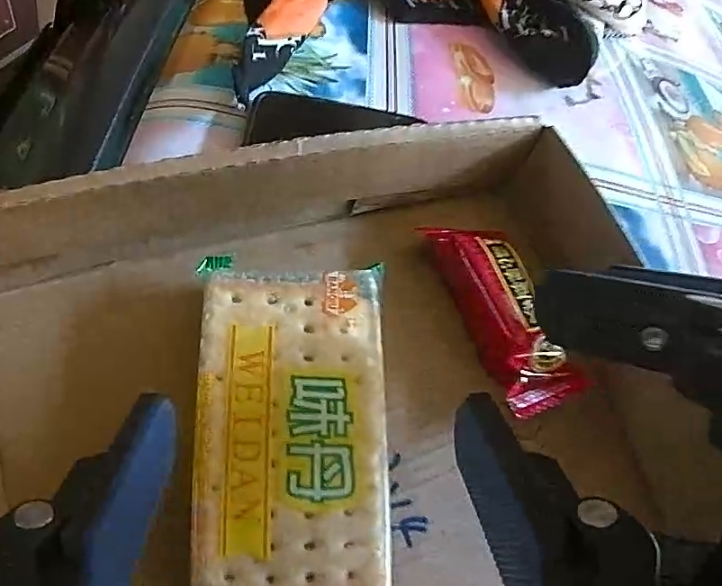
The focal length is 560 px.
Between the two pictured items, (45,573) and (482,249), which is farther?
(482,249)

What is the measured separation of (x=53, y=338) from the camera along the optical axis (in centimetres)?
14.5

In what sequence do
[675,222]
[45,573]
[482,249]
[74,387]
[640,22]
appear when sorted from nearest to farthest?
[45,573], [74,387], [482,249], [675,222], [640,22]

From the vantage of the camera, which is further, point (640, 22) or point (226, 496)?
point (640, 22)

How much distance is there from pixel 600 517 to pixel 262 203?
0.124 meters

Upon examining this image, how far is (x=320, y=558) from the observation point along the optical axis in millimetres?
118

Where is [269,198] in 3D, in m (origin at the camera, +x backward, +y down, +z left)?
(-0.159, -0.028, 0.027)

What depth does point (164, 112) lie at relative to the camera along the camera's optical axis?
0.208 m

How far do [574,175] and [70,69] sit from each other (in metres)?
0.221

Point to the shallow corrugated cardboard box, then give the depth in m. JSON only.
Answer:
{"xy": [30, 388], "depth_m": 0.137}

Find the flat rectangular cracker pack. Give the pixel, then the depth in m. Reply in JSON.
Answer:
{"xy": [289, 452], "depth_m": 0.128}

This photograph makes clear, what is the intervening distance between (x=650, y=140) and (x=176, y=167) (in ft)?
0.836

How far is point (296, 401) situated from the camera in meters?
0.134

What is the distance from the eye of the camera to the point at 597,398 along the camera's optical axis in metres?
0.179

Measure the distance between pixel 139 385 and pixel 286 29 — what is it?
0.558 ft

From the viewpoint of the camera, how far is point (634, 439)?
173mm

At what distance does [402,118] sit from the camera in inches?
8.76

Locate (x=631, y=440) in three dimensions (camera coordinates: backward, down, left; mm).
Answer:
(-174, 53, -95)

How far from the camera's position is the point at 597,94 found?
0.278 meters
